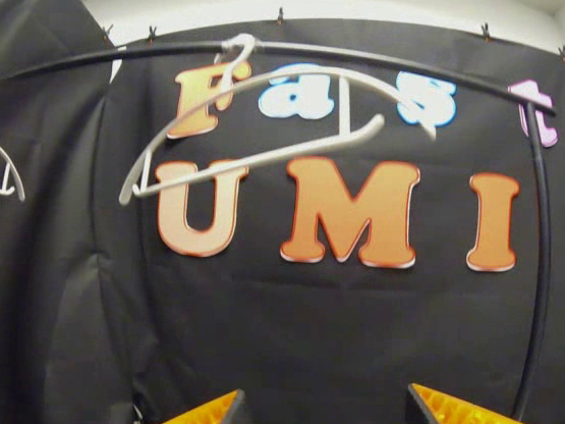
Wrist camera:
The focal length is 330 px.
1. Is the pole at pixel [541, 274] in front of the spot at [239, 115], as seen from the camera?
Yes.
